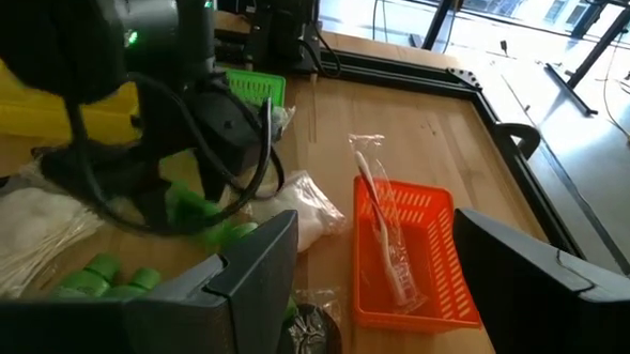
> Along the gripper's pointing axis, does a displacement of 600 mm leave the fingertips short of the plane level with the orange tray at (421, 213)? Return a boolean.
false
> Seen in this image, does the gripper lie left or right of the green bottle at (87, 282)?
right
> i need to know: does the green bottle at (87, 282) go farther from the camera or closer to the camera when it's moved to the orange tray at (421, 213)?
farther
